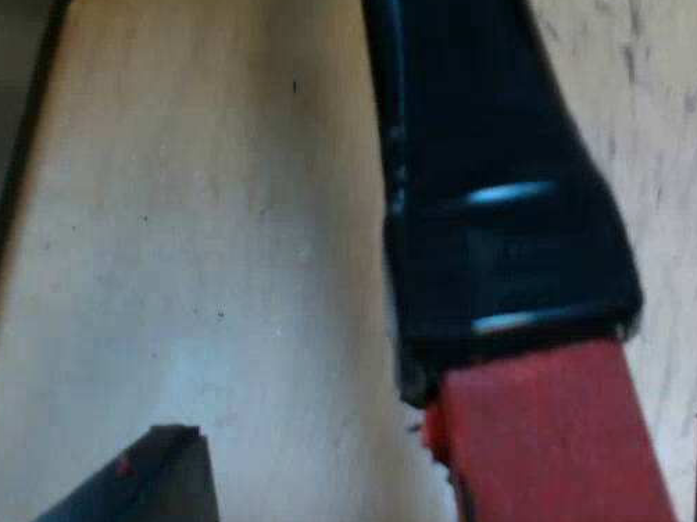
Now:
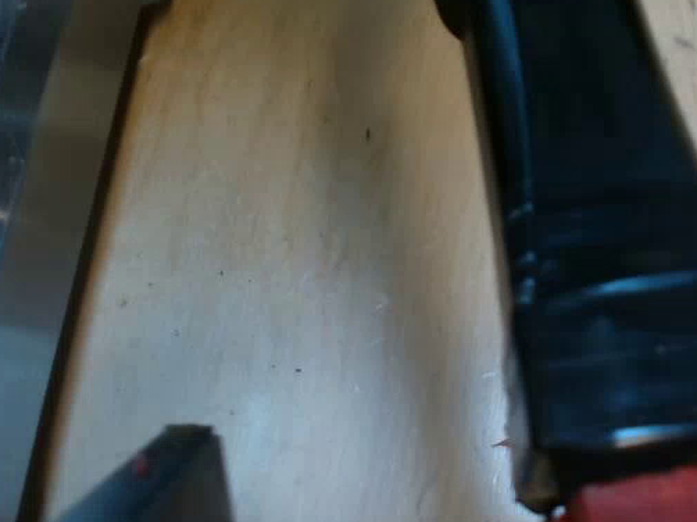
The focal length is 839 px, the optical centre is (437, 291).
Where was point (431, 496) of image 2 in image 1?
[348, 435]
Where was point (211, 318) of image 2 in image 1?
[135, 262]
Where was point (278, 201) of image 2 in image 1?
[204, 149]
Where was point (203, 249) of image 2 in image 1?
[128, 194]
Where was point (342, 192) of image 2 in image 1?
[268, 141]
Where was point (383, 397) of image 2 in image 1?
[305, 341]
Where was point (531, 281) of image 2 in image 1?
moved
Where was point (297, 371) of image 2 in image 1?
[220, 315]
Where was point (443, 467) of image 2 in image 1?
[361, 407]
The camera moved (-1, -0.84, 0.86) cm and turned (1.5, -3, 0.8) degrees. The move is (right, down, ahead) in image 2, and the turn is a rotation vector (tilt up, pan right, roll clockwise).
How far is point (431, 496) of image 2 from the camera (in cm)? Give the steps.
Match in image 1: (348, 435)
Lens distortion: small
Without the rotation = (348, 435) rotated by (-1.5, 3, -0.8) degrees = (394, 458)
Shift in y = 458 − 496 = -38 px
Pixels from centre = 458 − 291 = 167 px
Depth = (focal length × move down − pixels from centre × move ahead) / shift = (839 × (-0.84) − 167 × 0.86) / (-38) = (-704.76 − 143.62) / (-38) = -848.38 / (-38) = 22.3 cm
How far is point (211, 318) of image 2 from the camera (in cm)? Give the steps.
Match in image 1: (135, 262)
Lens distortion: small
Without the rotation = (135, 262) rotated by (-1.5, 3, -0.8) degrees = (184, 288)
Shift in y = 288 − 318 = -30 px
Pixels from centre = 288 − 291 = -3 px
Depth = (focal length × move down − pixels from centre × move ahead) / shift = (839 × (-0.84) − (-3) × 0.86) / (-30) = (-704.76 − (-2.58)) / (-30) = -702.18 / (-30) = 23.4 cm
